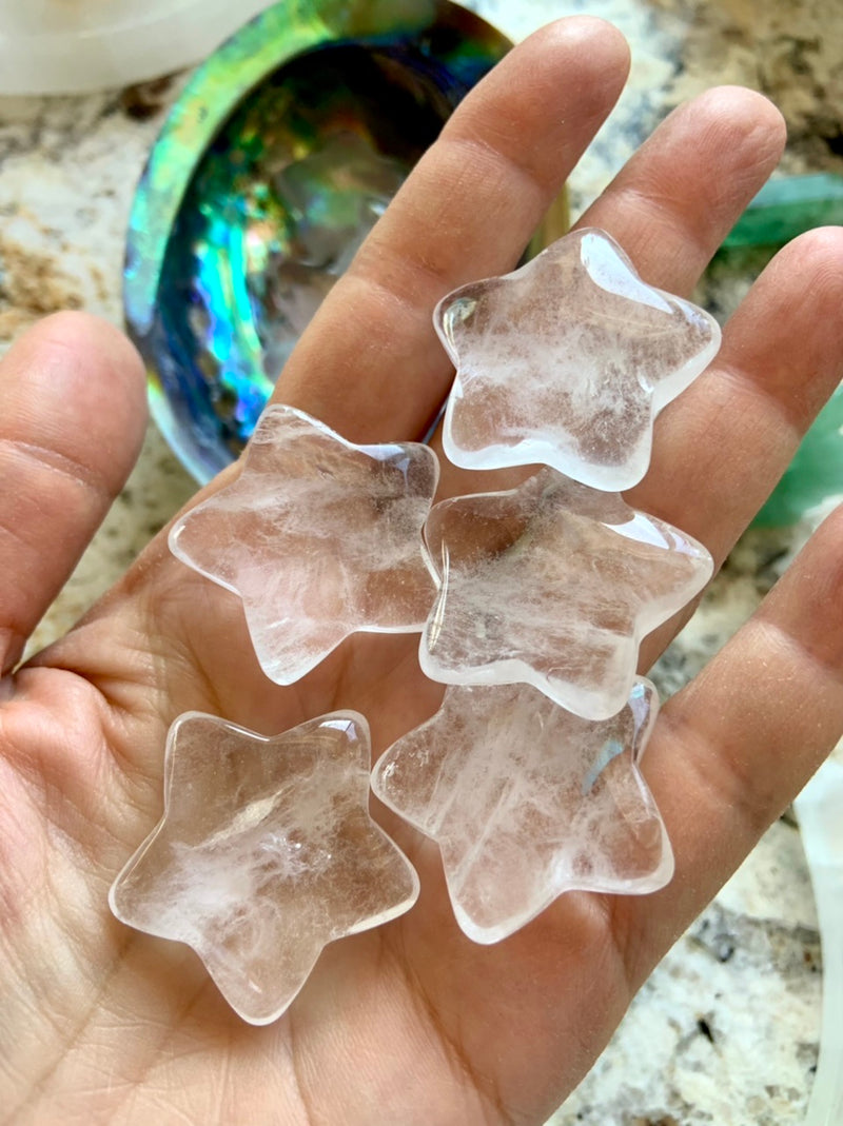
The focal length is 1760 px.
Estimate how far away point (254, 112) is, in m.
0.281
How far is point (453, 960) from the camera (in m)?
0.225
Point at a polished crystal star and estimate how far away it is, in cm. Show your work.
Position in the image: (265, 853)
Edge pixels: (215, 982), (321, 716)
Span in the image = √((321 - 215)² + (982 - 716)²) = 286 px
Actual span ≈ 3.7 cm
Distance = focal length · actual span / span in the image = 1760 · 3.7 / 286 = 22.8 cm
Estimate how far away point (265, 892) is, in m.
0.227
